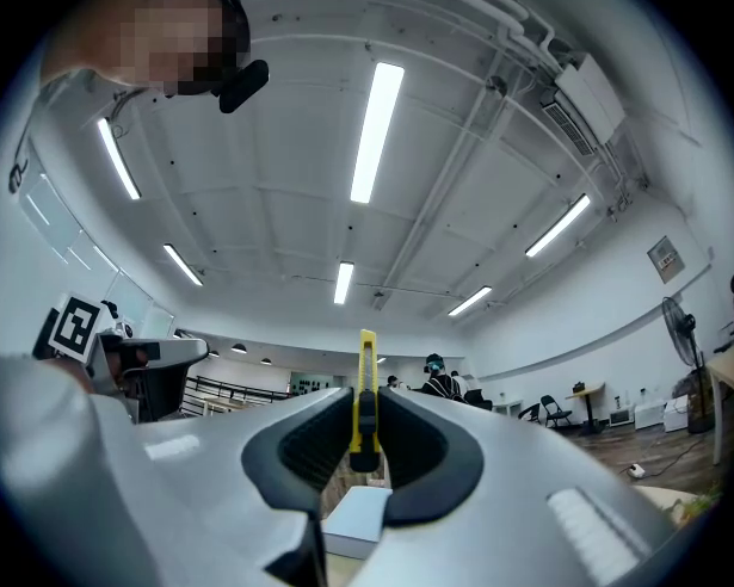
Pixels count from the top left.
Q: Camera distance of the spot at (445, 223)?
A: around 2.58m
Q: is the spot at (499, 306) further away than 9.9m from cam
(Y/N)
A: N
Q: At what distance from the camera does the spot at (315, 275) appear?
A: around 4.08m
